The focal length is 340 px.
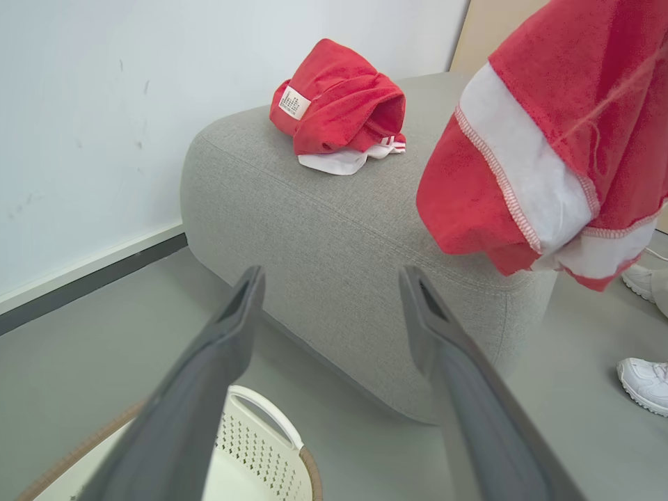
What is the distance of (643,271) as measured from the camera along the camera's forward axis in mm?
939

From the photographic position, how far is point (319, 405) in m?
0.552

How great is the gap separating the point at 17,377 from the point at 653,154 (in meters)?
0.792

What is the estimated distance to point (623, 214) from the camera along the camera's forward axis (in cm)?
22.7

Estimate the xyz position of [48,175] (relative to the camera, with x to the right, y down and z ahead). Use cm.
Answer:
(-44.2, -11.8, 51.0)

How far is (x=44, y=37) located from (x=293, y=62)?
48.8 centimetres

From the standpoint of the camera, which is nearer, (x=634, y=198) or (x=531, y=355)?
(x=634, y=198)

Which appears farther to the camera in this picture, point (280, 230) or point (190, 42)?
point (190, 42)

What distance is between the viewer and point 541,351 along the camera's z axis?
0.718 metres

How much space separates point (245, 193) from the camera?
0.473 m

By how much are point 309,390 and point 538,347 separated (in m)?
0.514

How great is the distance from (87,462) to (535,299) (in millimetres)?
530

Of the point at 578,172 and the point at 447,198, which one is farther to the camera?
the point at 447,198

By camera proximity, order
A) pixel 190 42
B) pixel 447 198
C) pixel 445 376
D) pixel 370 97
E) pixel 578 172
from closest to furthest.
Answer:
pixel 445 376 < pixel 578 172 < pixel 447 198 < pixel 370 97 < pixel 190 42

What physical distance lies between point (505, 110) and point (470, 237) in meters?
0.092

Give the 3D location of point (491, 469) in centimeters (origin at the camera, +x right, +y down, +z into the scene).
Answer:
(3.0, 4.1, 6.0)

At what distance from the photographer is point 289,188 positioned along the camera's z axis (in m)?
0.446

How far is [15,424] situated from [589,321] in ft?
3.791

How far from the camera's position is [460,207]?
0.272 metres

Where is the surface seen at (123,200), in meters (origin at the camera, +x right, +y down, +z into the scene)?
(-0.395, -0.094, 0.629)

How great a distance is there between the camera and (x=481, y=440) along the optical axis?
0.065 metres

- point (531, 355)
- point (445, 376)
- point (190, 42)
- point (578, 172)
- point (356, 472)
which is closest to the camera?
point (445, 376)

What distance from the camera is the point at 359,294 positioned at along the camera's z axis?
0.407 m
